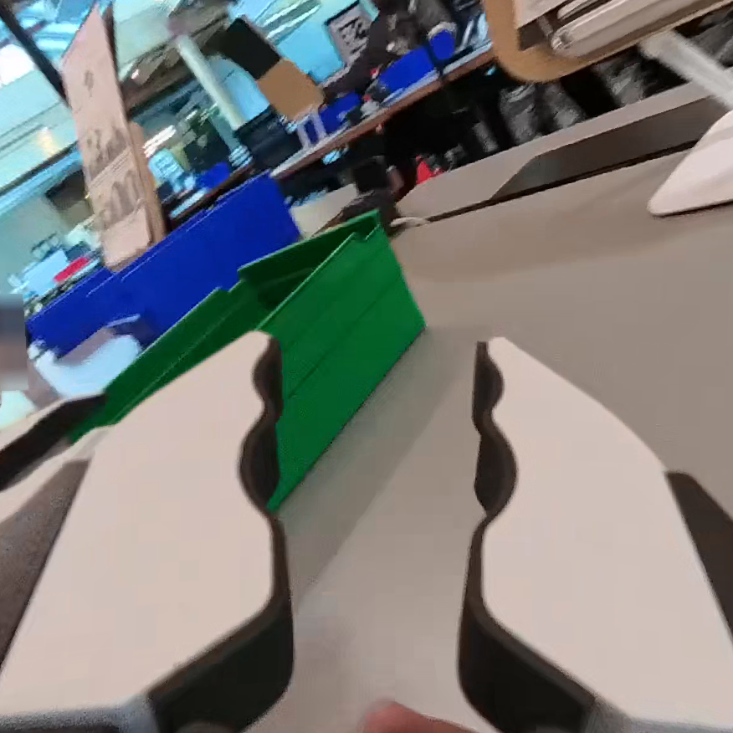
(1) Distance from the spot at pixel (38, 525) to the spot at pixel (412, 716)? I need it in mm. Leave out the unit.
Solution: 116
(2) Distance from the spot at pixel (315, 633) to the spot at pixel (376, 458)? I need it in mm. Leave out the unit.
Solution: 129
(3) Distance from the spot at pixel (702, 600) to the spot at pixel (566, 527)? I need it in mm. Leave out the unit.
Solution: 17
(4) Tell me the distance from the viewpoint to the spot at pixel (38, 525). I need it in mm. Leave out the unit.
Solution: 84
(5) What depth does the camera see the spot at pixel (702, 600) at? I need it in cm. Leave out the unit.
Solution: 7.4
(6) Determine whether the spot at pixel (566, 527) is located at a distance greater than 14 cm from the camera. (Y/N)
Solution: N
